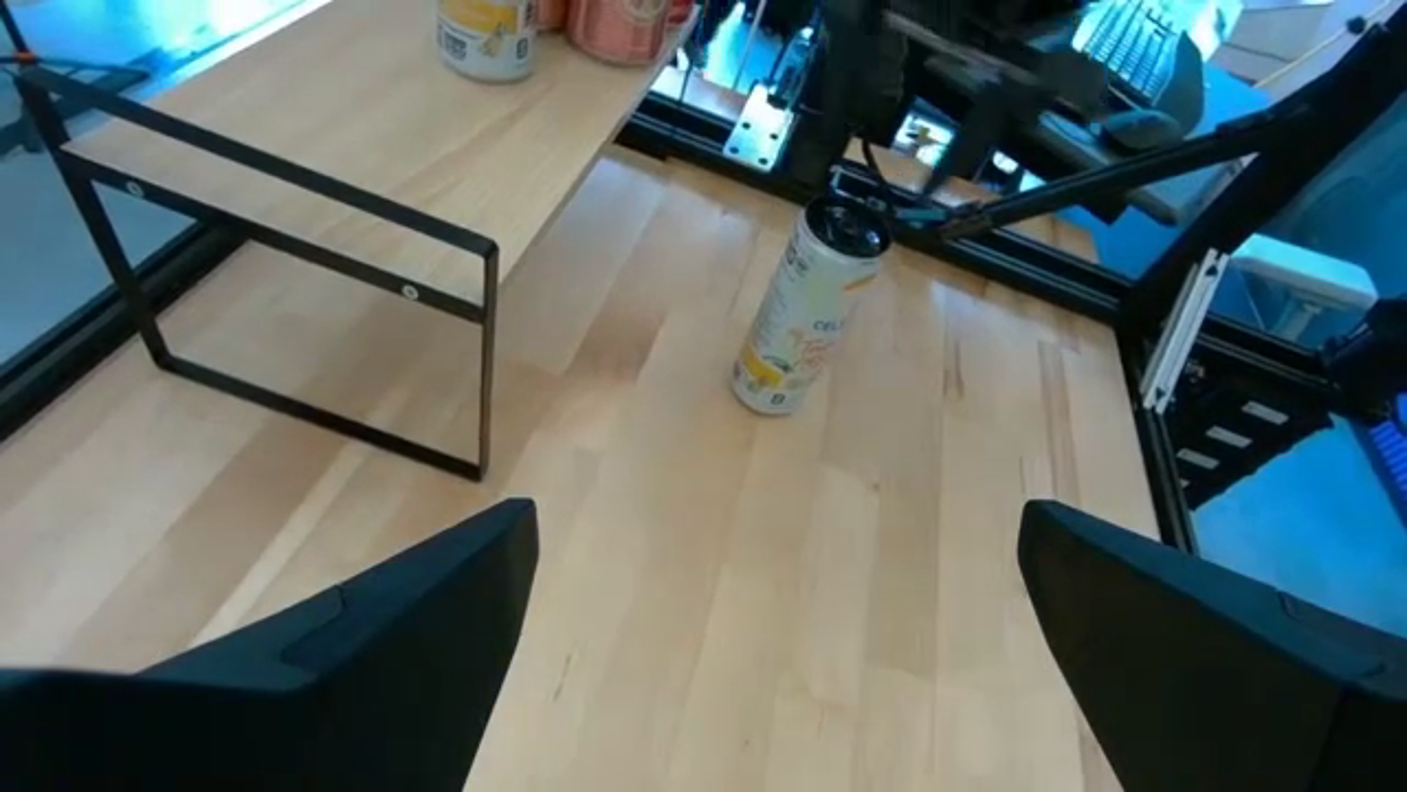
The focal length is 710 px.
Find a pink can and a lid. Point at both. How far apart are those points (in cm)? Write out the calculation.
Pink can: at (632, 42), depth ≈ 47.4 cm
Lid: at (843, 221), depth ≈ 42.1 cm
Gap in the image plane ≈ 18.7 cm
Depth gap = 47.4 − 42.1 = 5.3 cm
Distance = √(gap in the image plane² + depth gap²) = √(18.7² + 5.3²) = 19.4 cm
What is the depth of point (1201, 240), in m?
0.636
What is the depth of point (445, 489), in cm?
41.8
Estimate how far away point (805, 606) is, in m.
0.431
